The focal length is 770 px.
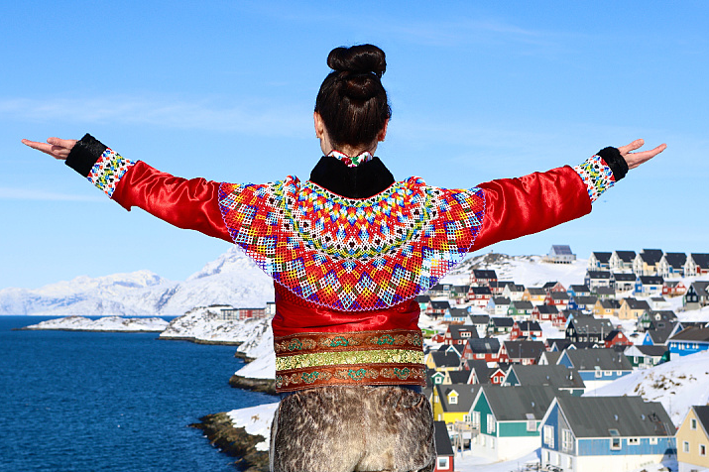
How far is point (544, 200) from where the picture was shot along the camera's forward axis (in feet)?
10.3

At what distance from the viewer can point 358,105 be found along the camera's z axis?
116 inches

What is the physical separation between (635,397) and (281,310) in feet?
138

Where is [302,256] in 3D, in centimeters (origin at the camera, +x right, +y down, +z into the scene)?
(-21, 8, 306)

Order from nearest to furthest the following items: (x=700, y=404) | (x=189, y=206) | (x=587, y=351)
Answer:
(x=189, y=206) < (x=700, y=404) < (x=587, y=351)

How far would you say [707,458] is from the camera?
33.7 m

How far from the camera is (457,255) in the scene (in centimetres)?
310

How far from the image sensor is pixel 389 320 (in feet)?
10.0

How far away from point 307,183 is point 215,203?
386 mm

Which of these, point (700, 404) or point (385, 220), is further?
point (700, 404)

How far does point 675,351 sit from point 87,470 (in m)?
54.9

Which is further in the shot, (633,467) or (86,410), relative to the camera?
(86,410)

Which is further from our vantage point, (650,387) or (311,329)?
(650,387)

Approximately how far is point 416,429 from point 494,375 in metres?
62.1

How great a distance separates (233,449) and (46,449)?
14.4 meters

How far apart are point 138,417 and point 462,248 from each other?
71661 mm

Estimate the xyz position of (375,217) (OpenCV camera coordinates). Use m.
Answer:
(0.08, -0.07, 3.10)

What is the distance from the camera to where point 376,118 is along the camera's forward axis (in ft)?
9.81

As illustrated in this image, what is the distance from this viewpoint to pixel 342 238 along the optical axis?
3.05 m

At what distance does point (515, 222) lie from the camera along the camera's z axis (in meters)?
3.10

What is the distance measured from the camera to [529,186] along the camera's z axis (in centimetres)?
314

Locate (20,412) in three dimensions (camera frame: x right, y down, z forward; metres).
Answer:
(-33.52, 17.66, 76.16)

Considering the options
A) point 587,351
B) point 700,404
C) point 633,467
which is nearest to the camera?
point 633,467
